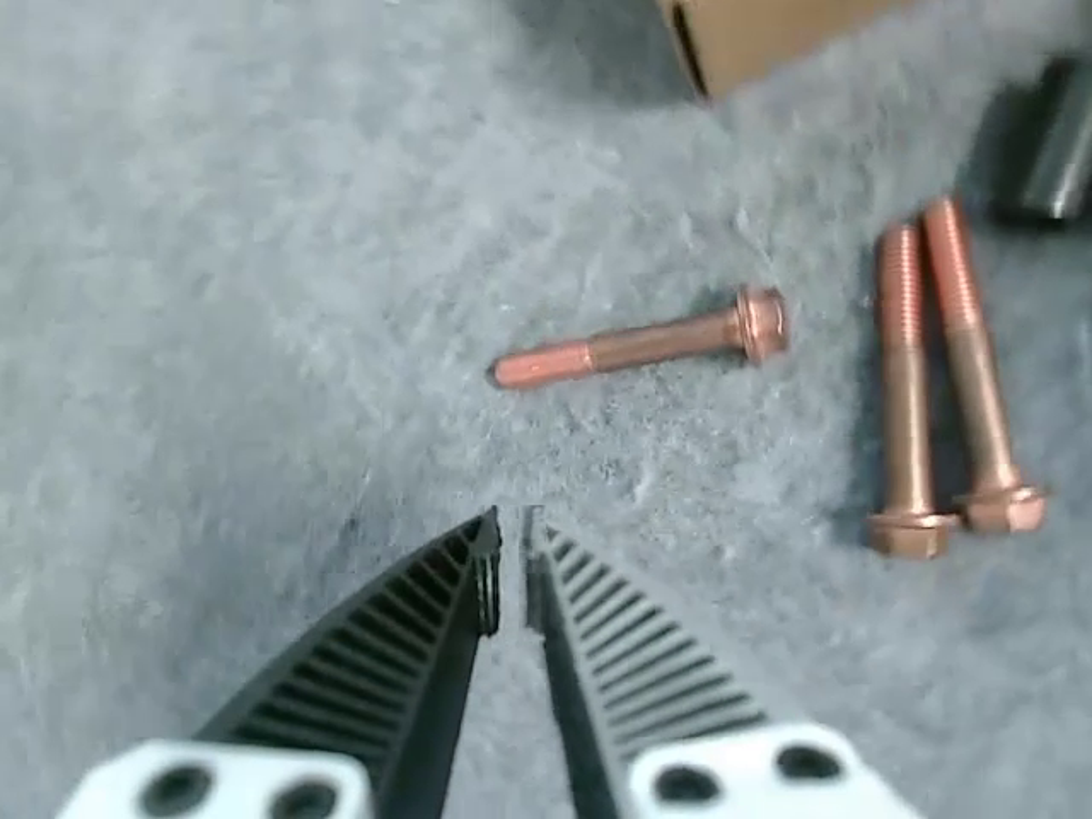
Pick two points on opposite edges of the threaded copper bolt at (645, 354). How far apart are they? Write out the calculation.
Physical span ~ 7.0 cm
Opposite edges: (529, 388), (784, 315)
Span in pixels = sqrt((784 - 529)**2 + (388 - 315)**2) = 265 px
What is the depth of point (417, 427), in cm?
22.8
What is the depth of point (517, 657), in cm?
21.3
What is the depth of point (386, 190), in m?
0.235
